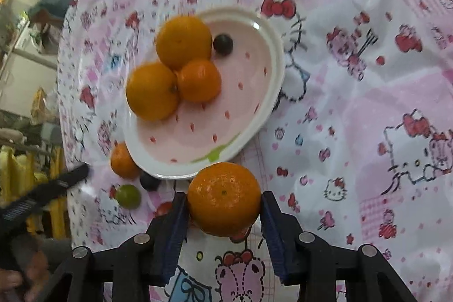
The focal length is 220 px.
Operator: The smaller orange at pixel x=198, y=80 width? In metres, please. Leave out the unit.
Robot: 0.042
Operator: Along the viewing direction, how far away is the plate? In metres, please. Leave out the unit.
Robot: 0.211
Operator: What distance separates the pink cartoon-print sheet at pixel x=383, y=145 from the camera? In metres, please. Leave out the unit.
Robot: 0.122
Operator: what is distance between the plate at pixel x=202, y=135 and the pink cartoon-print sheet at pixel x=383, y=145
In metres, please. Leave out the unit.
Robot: 0.160
